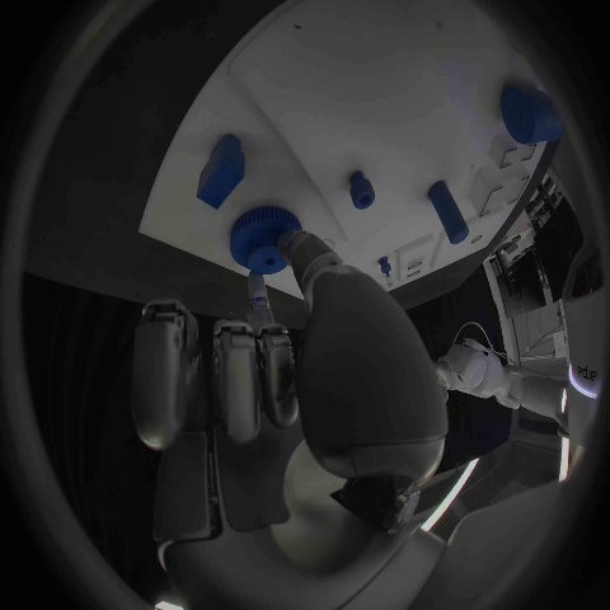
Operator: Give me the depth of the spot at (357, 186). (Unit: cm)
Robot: That's 8.3 centimetres.
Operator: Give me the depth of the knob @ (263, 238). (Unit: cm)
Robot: That's 11.9 centimetres.
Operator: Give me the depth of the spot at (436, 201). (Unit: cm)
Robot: That's 9.5 centimetres.
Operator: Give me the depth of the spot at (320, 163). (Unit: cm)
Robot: That's 8.0 centimetres.
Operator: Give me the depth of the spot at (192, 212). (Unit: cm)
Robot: That's 10.0 centimetres.
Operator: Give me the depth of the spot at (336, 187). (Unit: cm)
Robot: That's 9.5 centimetres.
